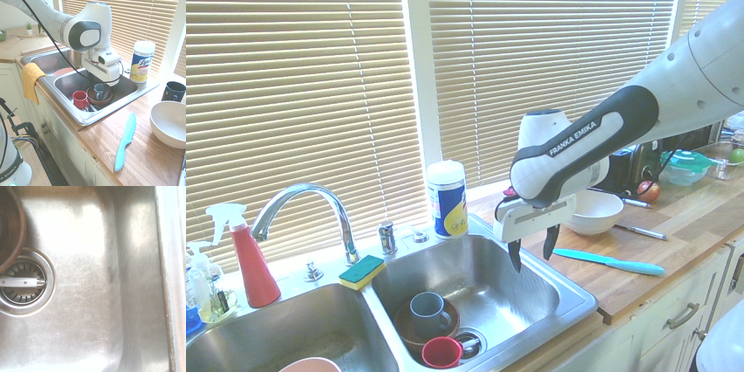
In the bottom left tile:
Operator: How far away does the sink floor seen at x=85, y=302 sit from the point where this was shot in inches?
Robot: Looks like 16.0 inches.
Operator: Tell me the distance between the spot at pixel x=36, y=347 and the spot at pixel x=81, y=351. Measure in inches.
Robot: Roughly 3.1 inches.
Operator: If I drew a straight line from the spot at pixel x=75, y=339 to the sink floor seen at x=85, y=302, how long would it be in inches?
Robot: I'd say 2.6 inches.
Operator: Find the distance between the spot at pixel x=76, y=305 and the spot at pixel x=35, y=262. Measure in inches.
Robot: The distance is about 4.1 inches.
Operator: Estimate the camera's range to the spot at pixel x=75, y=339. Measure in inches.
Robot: About 15.8 inches.
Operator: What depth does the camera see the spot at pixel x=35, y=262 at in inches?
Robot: 16.2 inches.
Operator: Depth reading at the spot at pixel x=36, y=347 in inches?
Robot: Estimated at 15.6 inches.
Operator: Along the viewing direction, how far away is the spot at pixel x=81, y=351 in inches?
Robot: The spot at pixel x=81, y=351 sits about 15.8 inches away.
